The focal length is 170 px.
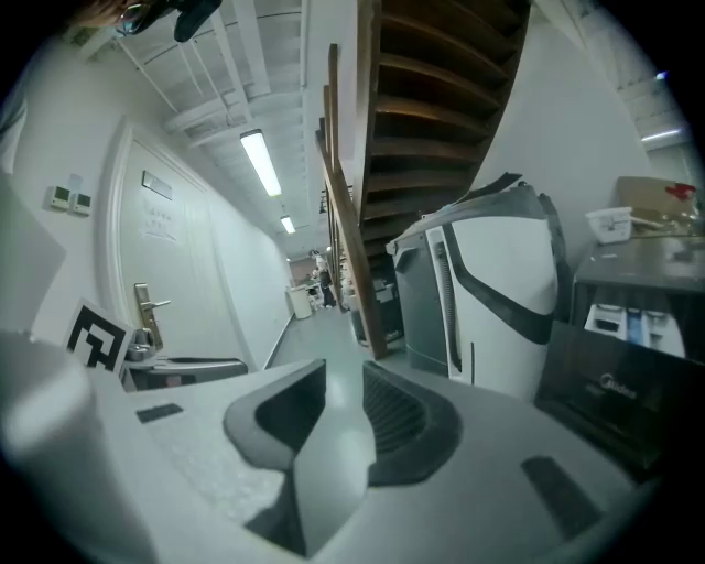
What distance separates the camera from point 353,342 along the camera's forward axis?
6.758 ft

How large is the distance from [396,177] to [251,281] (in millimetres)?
2078

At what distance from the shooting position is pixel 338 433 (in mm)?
812

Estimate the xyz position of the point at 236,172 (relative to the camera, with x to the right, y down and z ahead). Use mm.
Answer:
(-1438, -1467, 1760)

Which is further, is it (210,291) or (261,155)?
(261,155)

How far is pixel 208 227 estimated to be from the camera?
124.4cm

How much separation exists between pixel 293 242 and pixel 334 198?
2.730 metres

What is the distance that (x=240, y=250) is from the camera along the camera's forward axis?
1.949 meters

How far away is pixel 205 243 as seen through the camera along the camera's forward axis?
45.95 inches

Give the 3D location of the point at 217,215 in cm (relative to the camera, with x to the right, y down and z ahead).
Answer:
(-134.3, -71.0, 145.4)

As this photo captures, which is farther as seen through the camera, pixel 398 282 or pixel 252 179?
pixel 252 179

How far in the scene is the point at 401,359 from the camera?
1397mm

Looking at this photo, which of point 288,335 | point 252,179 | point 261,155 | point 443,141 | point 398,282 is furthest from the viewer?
point 288,335

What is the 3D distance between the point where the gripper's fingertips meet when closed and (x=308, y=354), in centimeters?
211.9

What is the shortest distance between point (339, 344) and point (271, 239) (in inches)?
112.49

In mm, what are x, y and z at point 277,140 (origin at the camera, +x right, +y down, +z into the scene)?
(-776, -1645, 1512)

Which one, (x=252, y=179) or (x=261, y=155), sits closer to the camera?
(x=261, y=155)

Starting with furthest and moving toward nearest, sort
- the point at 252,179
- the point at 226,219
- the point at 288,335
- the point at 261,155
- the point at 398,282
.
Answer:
the point at 288,335 → the point at 252,179 → the point at 226,219 → the point at 261,155 → the point at 398,282

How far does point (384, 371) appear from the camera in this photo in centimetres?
8.9

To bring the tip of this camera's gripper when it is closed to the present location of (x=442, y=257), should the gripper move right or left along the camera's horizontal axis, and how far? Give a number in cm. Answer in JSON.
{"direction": "right", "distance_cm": 35.7}

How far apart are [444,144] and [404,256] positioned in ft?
3.929

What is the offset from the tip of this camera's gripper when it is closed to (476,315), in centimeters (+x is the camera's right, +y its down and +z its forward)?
(44.4, 5.8, 35.3)

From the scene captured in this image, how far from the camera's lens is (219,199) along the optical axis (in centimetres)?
153.3

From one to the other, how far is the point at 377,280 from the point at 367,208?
75.6cm

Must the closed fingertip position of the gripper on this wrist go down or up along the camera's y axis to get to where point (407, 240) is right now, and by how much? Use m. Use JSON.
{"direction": "up", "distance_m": 0.232}

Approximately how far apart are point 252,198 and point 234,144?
124.9cm

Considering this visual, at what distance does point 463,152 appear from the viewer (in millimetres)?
1054
